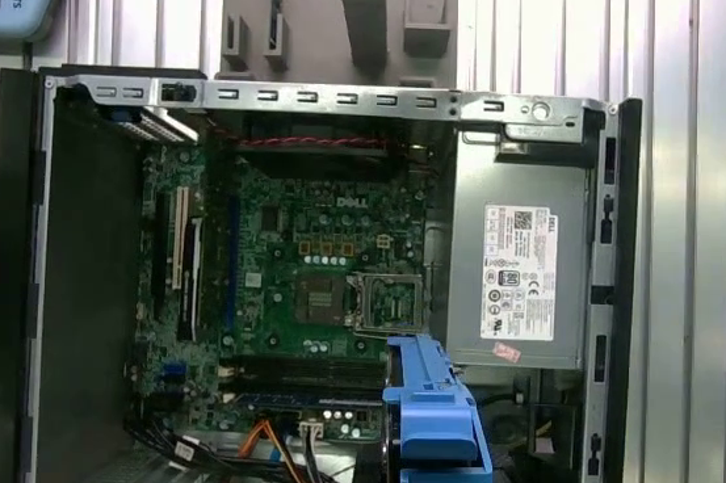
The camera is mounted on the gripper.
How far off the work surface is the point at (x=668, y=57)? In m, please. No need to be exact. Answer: 0.00
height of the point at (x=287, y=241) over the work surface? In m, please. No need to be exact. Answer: 0.02
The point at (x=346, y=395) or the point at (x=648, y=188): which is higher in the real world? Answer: point at (x=346, y=395)
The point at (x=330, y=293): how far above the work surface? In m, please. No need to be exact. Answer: 0.02
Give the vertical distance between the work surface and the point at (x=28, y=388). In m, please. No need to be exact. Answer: 0.17
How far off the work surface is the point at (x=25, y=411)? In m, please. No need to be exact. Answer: 0.17
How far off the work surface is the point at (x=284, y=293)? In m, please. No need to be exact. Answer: 0.02
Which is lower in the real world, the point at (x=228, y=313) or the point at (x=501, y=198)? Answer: point at (x=228, y=313)
